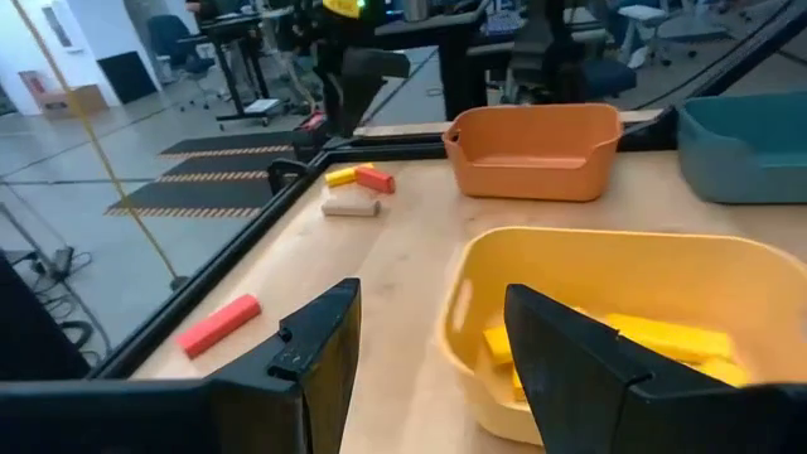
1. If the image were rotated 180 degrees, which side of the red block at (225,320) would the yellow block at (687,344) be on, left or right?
left
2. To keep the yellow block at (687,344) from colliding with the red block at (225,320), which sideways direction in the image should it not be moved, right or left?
left
